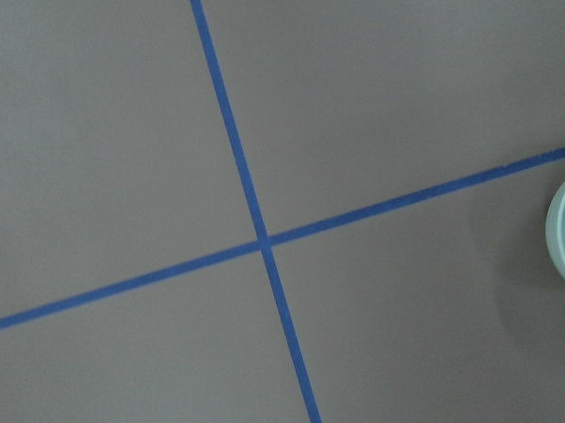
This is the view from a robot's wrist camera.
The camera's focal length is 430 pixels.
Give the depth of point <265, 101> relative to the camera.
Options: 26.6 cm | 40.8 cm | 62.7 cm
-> 40.8 cm
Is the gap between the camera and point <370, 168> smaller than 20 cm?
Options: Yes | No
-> No
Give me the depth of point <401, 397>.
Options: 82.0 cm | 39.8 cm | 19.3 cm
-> 39.8 cm
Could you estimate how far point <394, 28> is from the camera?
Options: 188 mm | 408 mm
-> 408 mm
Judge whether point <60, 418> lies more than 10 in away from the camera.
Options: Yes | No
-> Yes
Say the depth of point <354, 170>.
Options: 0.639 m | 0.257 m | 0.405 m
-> 0.405 m
